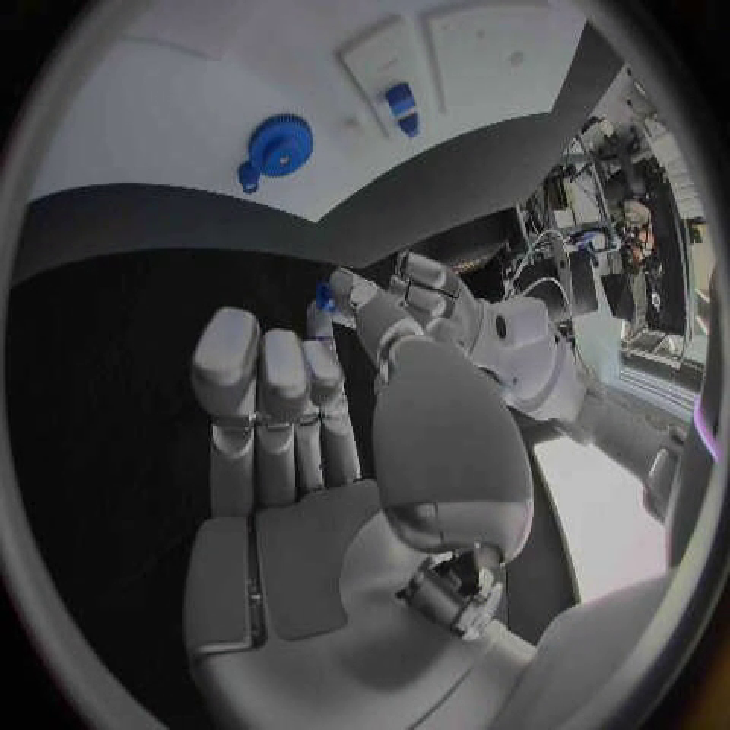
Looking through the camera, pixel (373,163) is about 8.8 inches away.
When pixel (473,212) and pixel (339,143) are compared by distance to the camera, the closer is pixel (339,143).
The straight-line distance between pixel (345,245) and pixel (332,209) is 8.0 inches.
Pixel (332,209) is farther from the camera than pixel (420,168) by 2.4 inches.
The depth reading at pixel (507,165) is 10.0 inches.
